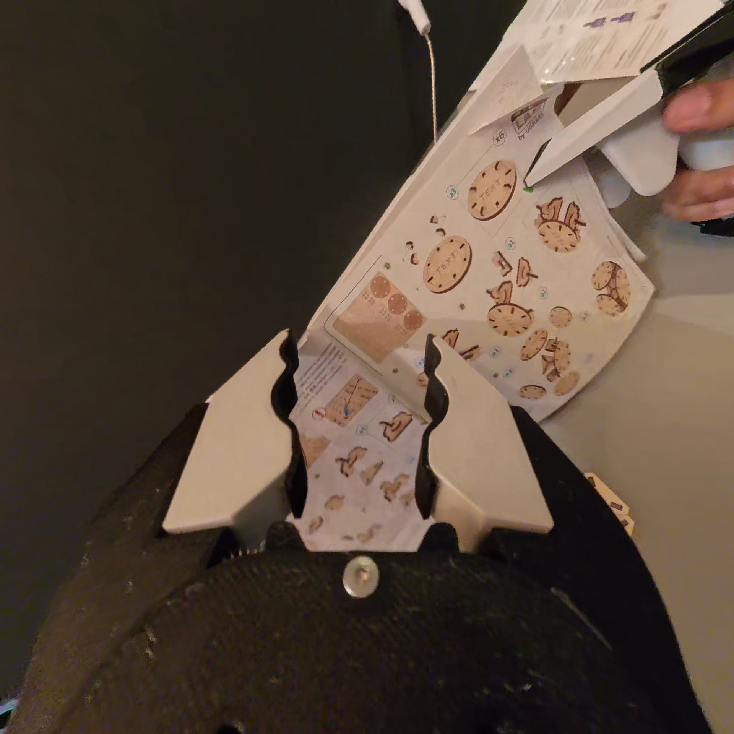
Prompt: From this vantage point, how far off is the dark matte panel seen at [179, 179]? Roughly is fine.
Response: 0.13 meters

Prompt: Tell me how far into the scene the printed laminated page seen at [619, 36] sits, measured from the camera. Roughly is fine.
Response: 0.32 meters

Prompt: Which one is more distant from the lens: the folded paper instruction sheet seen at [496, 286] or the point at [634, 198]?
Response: the point at [634, 198]

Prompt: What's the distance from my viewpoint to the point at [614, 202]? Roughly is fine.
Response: 0.20 meters

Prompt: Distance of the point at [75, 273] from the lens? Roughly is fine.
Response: 0.12 meters

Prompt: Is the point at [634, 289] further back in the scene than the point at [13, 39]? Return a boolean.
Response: true

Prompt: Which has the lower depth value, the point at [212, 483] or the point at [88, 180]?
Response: the point at [212, 483]

